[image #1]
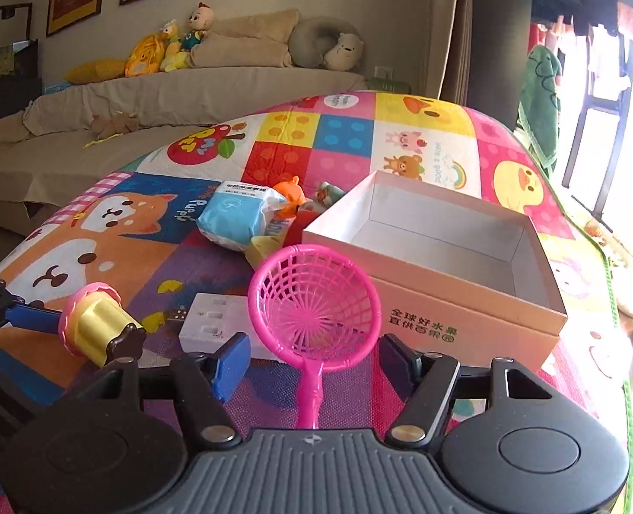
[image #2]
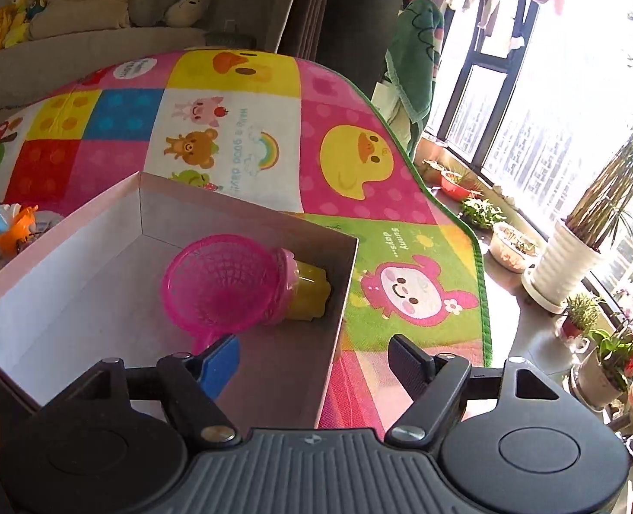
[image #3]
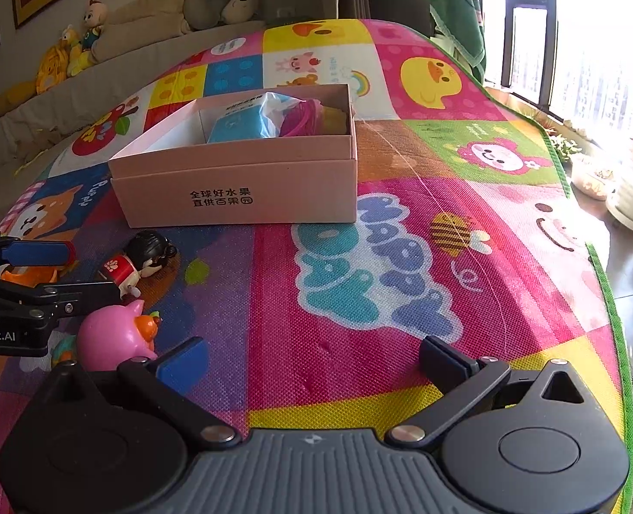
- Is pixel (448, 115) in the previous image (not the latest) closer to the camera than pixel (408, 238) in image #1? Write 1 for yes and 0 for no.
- 0
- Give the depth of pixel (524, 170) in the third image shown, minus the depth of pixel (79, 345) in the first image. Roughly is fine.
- 0.17m
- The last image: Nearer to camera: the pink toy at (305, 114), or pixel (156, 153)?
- Pixel (156, 153)
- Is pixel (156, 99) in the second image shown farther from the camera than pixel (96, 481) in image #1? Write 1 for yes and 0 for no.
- 1
